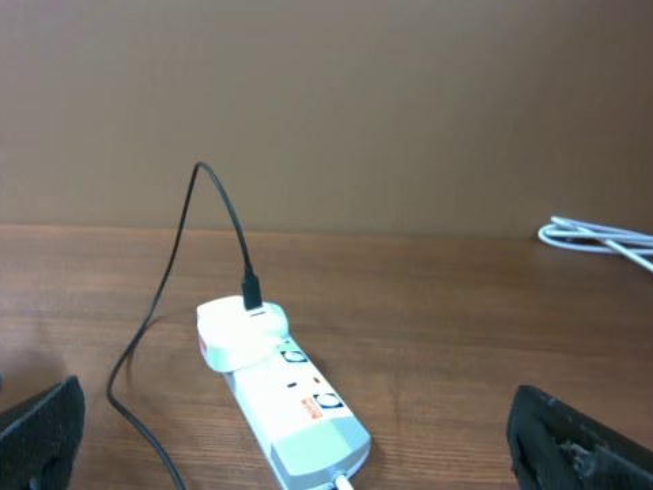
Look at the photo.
- What vertical offset, in the gripper frame, lies between the white adaptor at [310, 434] and the gripper's approach axis? Use m.
= down 0.160
- How far is it, along the gripper's heading, from the fingertips to the white adaptor at [310, 434]? Use m. Leave out the unit.
= 0.136
- How much lateral travel brings the tool tip in line with the white adaptor at [310, 434]? Use m.
= right 0.009
